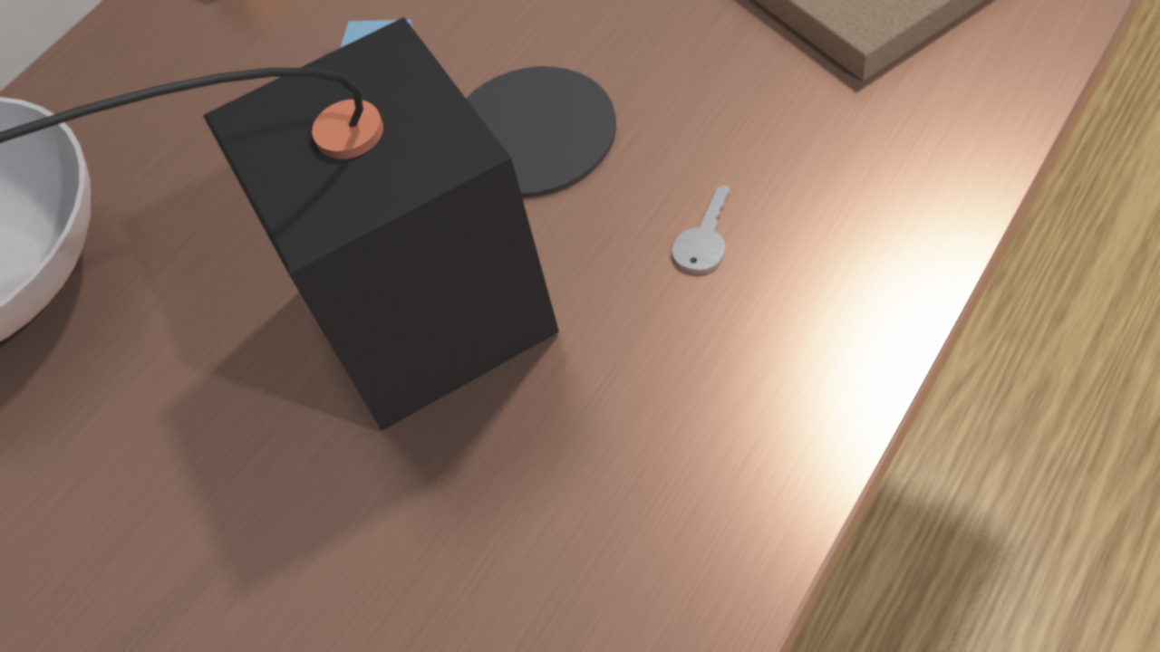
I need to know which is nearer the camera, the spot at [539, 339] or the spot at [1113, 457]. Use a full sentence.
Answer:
The spot at [539, 339] and the spot at [1113, 457] differ in depth, and the closer of them is the spot at [539, 339].
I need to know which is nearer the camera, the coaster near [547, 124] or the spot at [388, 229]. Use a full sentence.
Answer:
The coaster near [547, 124] and the spot at [388, 229] differ in depth, and the closer of them is the spot at [388, 229].
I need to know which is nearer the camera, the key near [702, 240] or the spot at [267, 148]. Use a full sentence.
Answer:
The key near [702, 240] and the spot at [267, 148] differ in depth, and the closer of them is the spot at [267, 148].
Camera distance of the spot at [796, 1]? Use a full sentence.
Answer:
In this image, the depth of the spot at [796, 1] is roughly 26.6 in.
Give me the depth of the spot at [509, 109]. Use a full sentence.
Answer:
In this image, the depth of the spot at [509, 109] is roughly 26.8 in.
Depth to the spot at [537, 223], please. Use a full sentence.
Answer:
Along the camera's viewing axis, the spot at [537, 223] is 25.0 in out.
